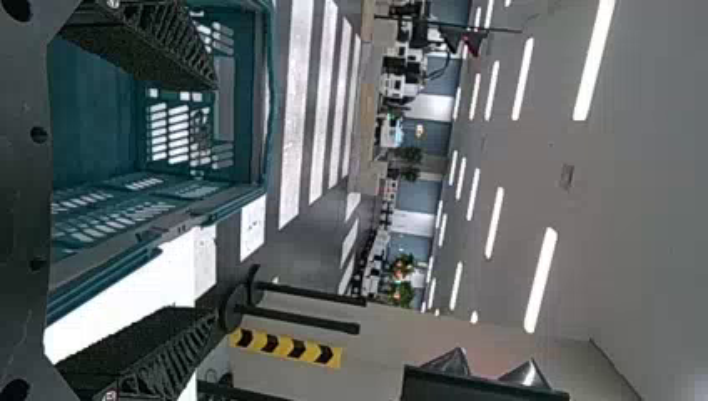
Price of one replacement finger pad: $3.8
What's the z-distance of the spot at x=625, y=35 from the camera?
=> 10 feet
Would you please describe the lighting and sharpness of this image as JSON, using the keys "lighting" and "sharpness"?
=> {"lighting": "bright indoor lighting, with some overexposed white areas", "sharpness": "somewhat soft, with little fine detail in the background"}
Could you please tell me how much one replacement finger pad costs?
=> One replacement finger pad costs $3.8.
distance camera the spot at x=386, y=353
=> 8 feet
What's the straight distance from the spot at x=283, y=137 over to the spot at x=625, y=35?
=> 10 feet
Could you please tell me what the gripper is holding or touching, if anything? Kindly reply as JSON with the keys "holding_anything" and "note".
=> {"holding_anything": false, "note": "Nothing is visible between the two dark, textured fingers."}
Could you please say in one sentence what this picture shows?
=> It is a sideways view of a large indoor room with strip lights on the ceiling, seen past two dark gripper fingers and a teal plastic crate.
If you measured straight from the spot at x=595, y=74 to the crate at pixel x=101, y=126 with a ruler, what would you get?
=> 14 feet
